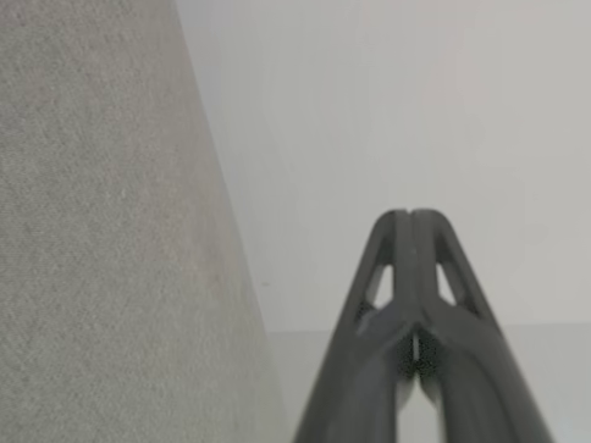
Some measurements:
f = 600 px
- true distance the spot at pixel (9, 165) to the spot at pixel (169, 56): 14.3 cm.
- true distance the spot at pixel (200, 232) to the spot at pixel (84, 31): 14.9 cm.
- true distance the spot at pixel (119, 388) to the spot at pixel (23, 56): 15.2 cm.
